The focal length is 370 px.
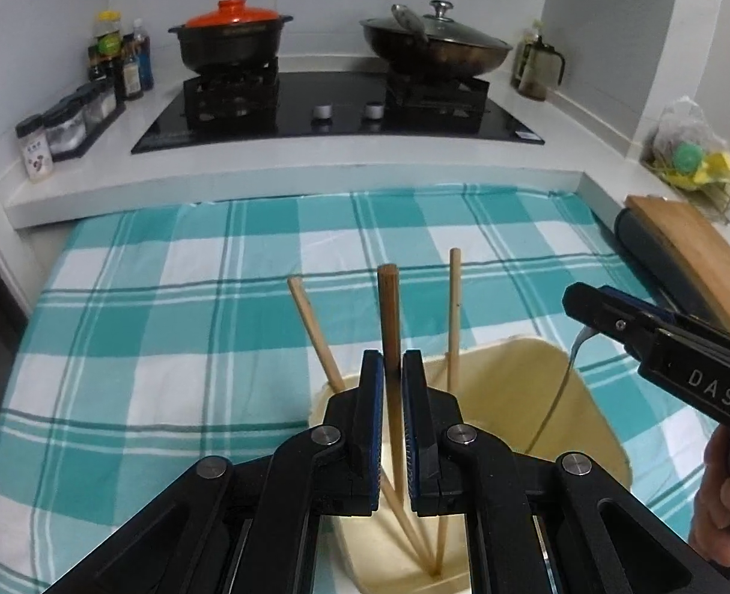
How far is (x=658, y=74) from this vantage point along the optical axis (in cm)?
48.7

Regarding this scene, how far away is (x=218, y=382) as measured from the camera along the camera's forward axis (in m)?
0.314

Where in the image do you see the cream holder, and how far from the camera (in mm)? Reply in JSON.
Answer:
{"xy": [590, 410], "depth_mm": 184}

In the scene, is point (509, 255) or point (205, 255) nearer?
point (205, 255)

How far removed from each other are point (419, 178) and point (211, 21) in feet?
1.544

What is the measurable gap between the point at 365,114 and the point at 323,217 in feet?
0.763

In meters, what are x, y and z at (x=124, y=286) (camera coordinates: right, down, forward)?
(-0.288, -0.007, 0.376)

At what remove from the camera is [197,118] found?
1.865 ft

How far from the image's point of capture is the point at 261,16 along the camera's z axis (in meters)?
0.510

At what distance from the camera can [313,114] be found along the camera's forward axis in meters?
0.557

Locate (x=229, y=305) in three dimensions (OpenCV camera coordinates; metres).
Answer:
(-0.143, 0.010, 0.374)

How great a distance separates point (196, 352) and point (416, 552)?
26.1 centimetres

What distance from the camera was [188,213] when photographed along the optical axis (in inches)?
18.26

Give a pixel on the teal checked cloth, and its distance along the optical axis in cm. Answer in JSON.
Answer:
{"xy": [180, 326], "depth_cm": 34.9}

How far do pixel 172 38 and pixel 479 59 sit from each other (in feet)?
2.535

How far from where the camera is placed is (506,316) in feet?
1.273

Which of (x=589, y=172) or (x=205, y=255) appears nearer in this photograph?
(x=205, y=255)

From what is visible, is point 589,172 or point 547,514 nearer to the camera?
point 547,514

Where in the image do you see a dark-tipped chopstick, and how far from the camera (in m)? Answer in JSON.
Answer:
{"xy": [390, 313], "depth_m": 0.138}

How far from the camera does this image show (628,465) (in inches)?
6.05
